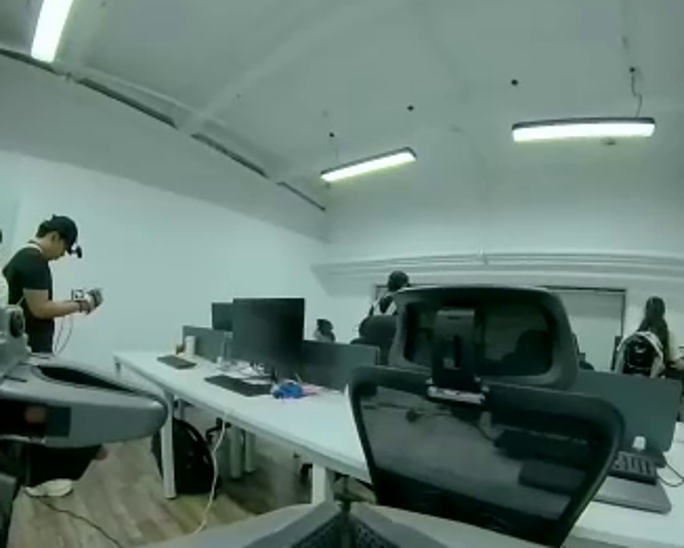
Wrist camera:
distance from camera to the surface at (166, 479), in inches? The surface at (166, 479) sits about 56.9 inches away.
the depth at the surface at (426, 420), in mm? Approximately 519 millimeters.
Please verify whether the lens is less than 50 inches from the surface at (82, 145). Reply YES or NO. NO
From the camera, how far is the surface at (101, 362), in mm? 2684 millimeters from the camera.
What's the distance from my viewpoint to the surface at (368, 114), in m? Roughly 3.571 meters from the viewpoint.
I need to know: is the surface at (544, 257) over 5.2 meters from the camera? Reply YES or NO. NO
